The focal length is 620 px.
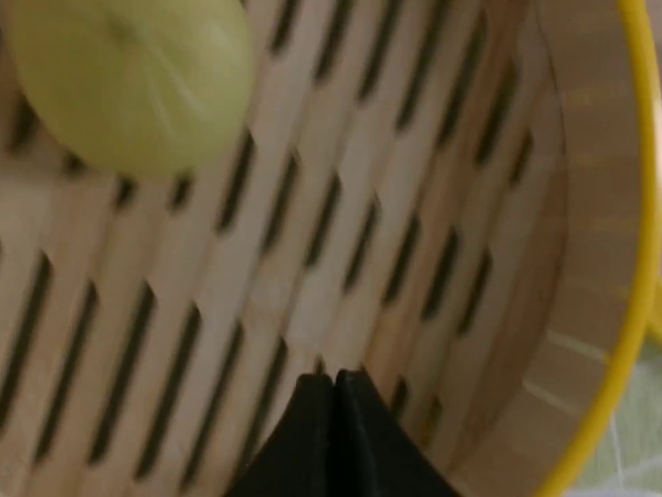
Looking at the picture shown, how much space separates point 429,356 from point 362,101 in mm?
85

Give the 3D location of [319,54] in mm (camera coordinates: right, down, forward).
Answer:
(-3, -57, 184)

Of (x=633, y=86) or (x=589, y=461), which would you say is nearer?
(x=633, y=86)

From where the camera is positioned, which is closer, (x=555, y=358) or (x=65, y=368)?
(x=65, y=368)

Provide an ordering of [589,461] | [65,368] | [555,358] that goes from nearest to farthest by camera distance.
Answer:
[65,368], [555,358], [589,461]

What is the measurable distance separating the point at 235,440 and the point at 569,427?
98 millimetres

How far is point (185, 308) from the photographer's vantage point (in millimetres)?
175

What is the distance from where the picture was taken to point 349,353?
19.6 centimetres

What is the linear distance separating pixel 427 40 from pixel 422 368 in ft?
0.341

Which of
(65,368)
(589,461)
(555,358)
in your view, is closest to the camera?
(65,368)

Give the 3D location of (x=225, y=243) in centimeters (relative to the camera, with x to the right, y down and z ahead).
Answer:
(-3.0, -0.1, 17.8)

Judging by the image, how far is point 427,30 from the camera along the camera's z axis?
192 mm

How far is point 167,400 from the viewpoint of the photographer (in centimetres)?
17.6

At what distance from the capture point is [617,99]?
0.189 metres

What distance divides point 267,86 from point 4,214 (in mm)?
78

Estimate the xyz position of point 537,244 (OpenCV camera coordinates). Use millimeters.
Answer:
(70, -1, 214)

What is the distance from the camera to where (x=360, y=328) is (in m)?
0.197

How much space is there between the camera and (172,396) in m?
0.177

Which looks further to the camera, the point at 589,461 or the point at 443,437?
the point at 589,461

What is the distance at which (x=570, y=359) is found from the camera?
19.6 cm

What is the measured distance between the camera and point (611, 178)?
196 mm

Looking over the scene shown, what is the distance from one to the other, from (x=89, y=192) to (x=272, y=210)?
2.01 inches

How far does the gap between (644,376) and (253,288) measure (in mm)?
183
